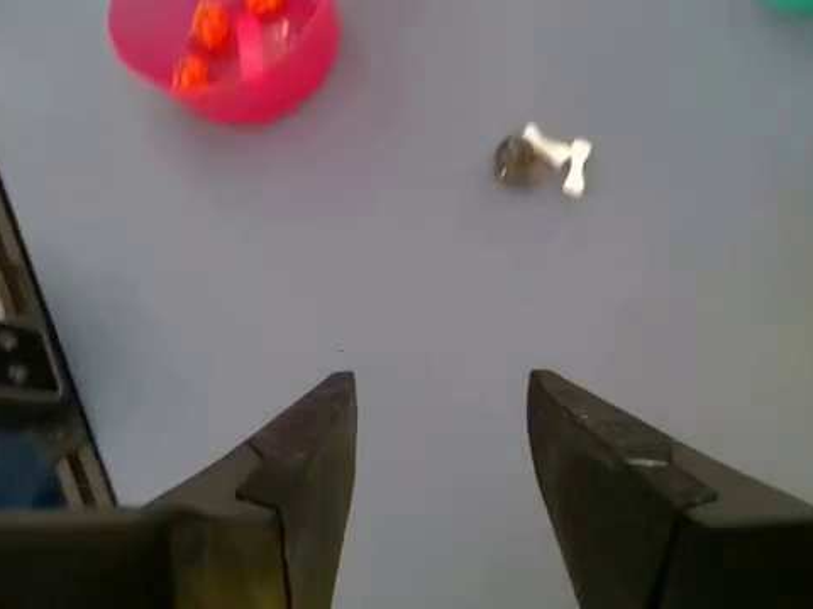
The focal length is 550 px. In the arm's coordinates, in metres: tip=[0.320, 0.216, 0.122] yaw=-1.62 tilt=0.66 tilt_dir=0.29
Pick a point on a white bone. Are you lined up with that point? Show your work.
White bone: at (554, 151)
Going straight down, the gripper lands at: (498, 424)
Error right in the picture ≈ 0.030 m
Error up in the picture ≈ 0.123 m
Picture right, in the arm's axes = (cos(yaw), sin(yaw)) = (cos(-1.62), sin(-1.62)) = (-0.049, -0.999)
Picture up, in the arm's axes = (-sin(yaw), cos(yaw)) = (0.999, -0.049)
Move = error right · picture right + error up · picture up = 0.030 · (-0.049, -0.999) + 0.123 · (0.999, -0.049) = (0.121, -0.036) m
Goal = tip + move = (0.320, 0.216) + (0.121, -0.036) = (0.441, 0.180) m
Length of the move = √(0.121² + (-0.036)²) = 0.126 m
Lined up (within 0.02 m)? 0.126 ≥ 0.02, so no
